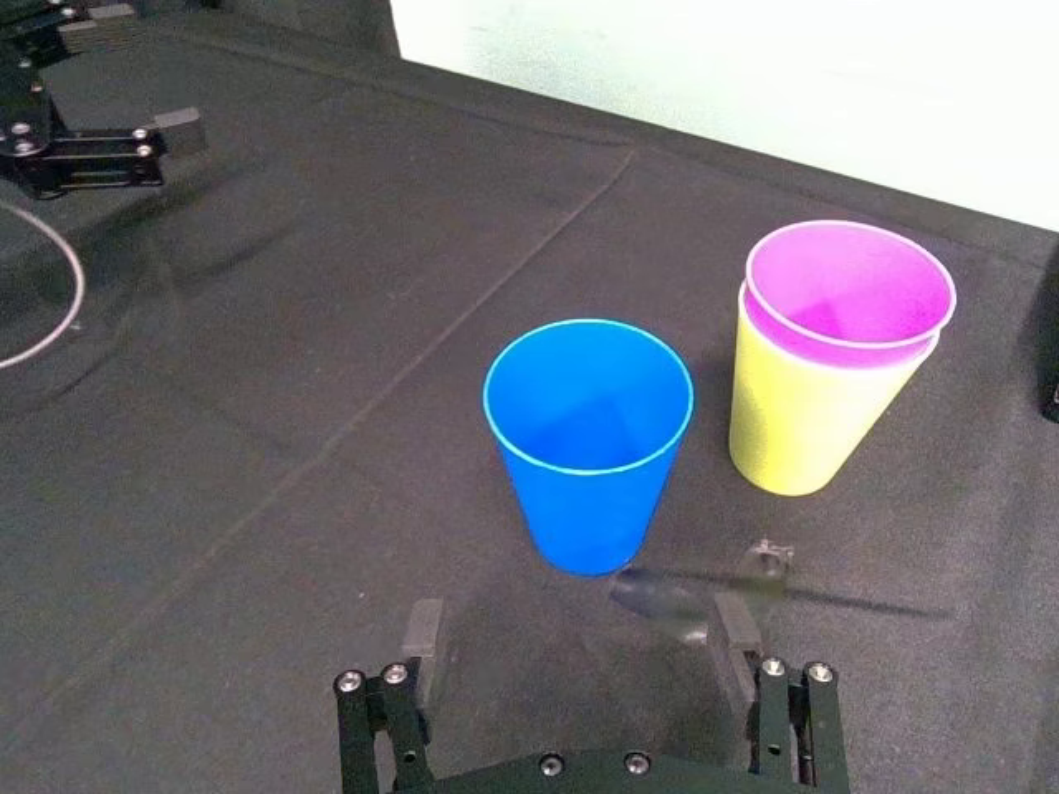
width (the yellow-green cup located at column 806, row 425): 63 millimetres.
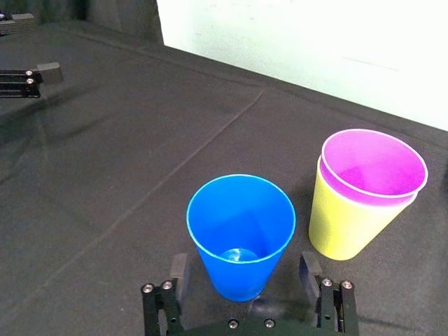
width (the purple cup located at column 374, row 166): 63 millimetres.
